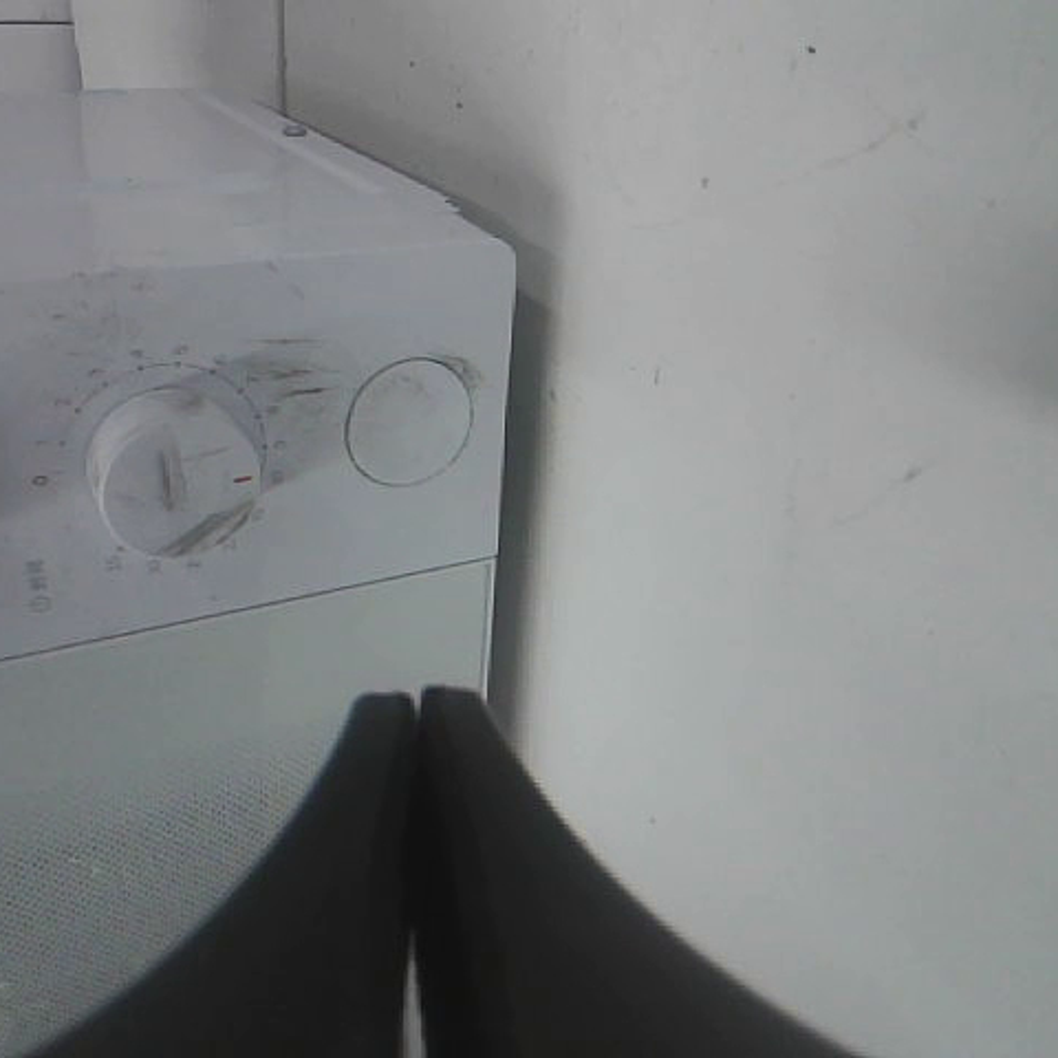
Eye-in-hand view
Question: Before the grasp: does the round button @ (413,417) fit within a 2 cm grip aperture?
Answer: Nope

